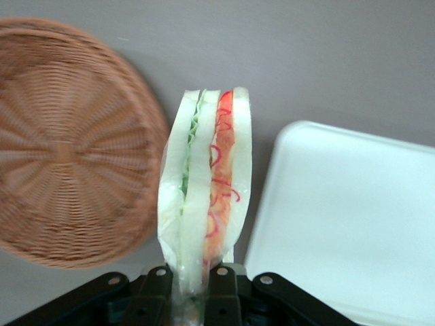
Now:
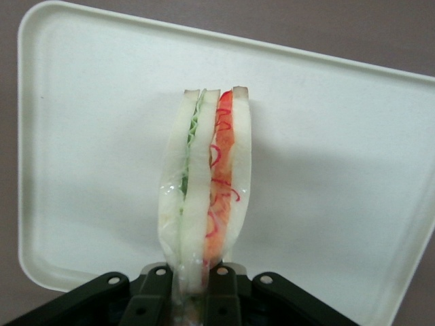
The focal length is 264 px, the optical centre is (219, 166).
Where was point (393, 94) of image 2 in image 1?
out of view
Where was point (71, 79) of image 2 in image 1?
[300, 163]
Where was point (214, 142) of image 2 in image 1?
moved
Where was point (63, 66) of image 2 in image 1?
[297, 155]
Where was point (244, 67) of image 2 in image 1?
[422, 160]
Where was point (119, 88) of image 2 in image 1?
[333, 171]
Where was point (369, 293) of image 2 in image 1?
out of view
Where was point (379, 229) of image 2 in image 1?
out of view
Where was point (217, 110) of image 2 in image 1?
moved
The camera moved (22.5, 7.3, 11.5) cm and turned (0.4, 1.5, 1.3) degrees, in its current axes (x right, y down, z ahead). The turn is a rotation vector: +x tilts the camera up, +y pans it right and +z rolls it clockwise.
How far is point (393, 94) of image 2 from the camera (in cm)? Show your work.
Match in image 1: out of view, so can't triangulate
Depth by eye ≈ 22.3 cm
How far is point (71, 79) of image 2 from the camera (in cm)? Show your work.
Match in image 1: (300, 163)
Lens distortion: small
Without the rotation = (300, 163) rotated by (-0.4, -1.5, -1.3) degrees = (292, 163)
Disparity in x = 292 - 71 = 221 px
Pixels from centre = 292 - 219 = 73 px
Depth = (focal length * move right - pixels from centre * move ahead) / disparity = (264 * 22.5 - 73 * 11.5) / 221 = (5940 - 839.5) / 221 = 5100.5 / 221 = 23.1 cm
